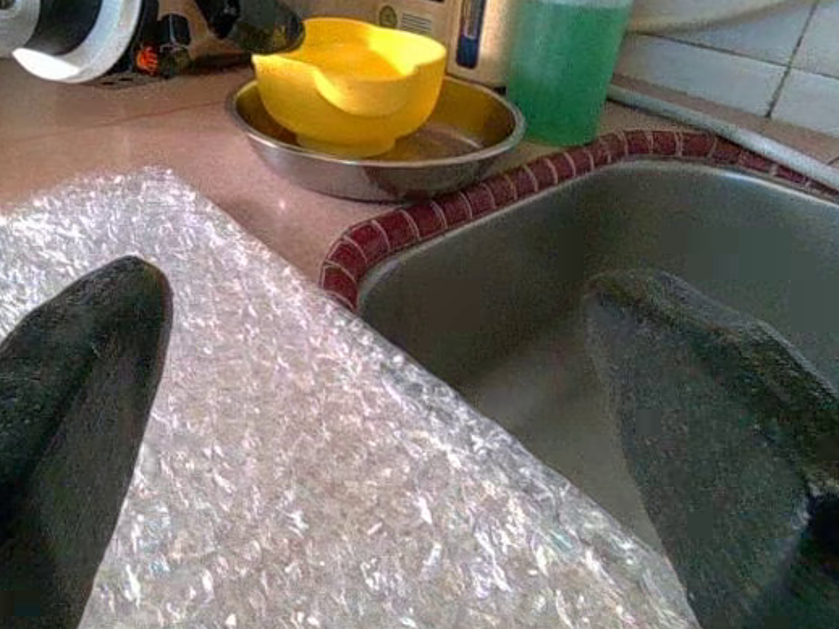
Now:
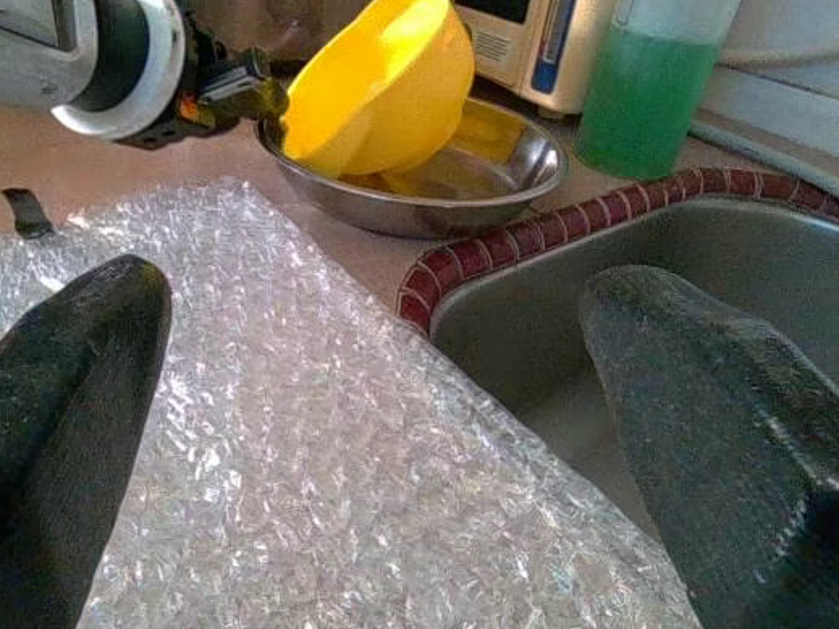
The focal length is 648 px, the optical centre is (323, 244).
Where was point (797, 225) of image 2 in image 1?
[719, 180]
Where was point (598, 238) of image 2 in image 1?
[527, 204]
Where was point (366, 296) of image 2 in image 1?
[283, 268]
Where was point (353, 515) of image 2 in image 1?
[260, 473]
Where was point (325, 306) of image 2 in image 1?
[242, 280]
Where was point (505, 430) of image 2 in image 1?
[416, 383]
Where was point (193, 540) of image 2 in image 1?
hidden
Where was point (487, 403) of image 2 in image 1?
[400, 359]
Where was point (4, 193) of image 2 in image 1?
out of view
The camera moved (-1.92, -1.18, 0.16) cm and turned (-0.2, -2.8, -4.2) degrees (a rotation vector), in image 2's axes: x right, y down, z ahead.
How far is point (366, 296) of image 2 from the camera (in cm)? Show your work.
Match in image 1: (283, 268)
Lens distortion: small
Corrected for the turn = (283, 268) rotated by (0.2, 2.8, 4.2) degrees = (313, 264)
Disparity in x = 313 - 366 = -53 px
Pixels from centre = 313 - 323 = -10 px
Depth = (focal length × move right - pixels from centre × move ahead) / disparity = (648 × (-1.92) - (-10) × 0.16) / (-53) = (-1244.16 - (-1.6)) / (-53) = -1242.56 / (-53) = 23.4 cm
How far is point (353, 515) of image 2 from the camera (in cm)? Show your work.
Match in image 1: (260, 473)
Lens distortion: small
Corrected for the turn = (260, 473) rotated by (0.2, 2.8, 4.2) degrees = (275, 465)
Disparity in x = 275 - 353 = -78 px
Pixels from centre = 275 - 323 = -48 px
Depth = (focal length × move right - pixels from centre × move ahead) / disparity = (648 × (-1.92) - (-48) × 0.16) / (-78) = (-1244.16 - (-7.68)) / (-78) = -1236.48 / (-78) = 15.9 cm
